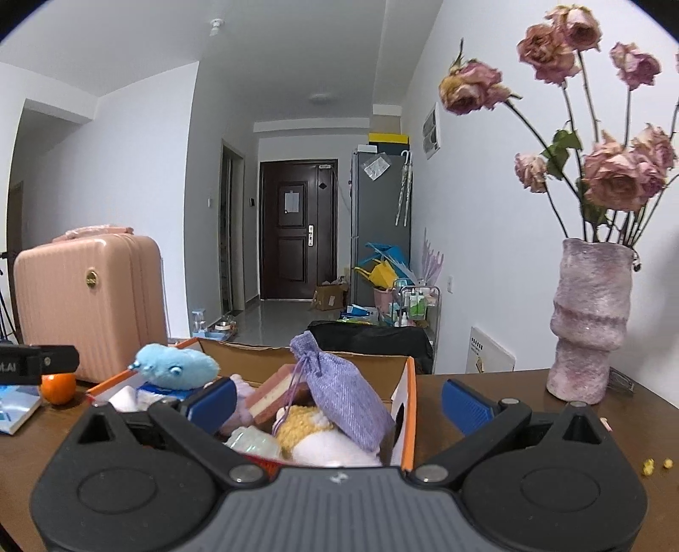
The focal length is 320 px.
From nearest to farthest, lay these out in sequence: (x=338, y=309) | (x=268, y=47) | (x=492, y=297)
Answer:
(x=492, y=297)
(x=268, y=47)
(x=338, y=309)

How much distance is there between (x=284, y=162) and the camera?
4338 mm

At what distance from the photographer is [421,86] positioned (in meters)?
2.082

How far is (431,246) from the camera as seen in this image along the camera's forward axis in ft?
6.925

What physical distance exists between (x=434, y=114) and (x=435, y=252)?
961mm

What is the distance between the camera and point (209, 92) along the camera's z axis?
2.395 meters

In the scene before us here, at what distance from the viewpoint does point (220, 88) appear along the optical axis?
8.590 ft

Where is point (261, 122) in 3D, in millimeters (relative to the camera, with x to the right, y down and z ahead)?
(-1138, -2659, 3892)

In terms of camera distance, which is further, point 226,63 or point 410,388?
point 226,63

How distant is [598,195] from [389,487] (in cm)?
32.9

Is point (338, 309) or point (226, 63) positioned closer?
point (226, 63)

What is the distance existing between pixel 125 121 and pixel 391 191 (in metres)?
2.740

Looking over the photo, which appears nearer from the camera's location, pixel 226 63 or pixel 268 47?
pixel 268 47

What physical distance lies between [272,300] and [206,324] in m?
1.727

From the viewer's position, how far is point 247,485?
0.052m

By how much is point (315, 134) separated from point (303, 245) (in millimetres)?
1696

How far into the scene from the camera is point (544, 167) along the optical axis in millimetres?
367

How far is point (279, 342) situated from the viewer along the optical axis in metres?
2.954

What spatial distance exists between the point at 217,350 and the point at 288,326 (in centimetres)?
302.3

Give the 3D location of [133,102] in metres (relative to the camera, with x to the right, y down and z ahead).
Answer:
(-2.030, -2.001, 2.099)

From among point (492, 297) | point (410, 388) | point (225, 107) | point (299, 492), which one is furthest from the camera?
point (225, 107)

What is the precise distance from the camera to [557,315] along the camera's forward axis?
0.391 meters

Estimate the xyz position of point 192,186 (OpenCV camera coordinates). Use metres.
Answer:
(-1.327, -1.083, 2.470)
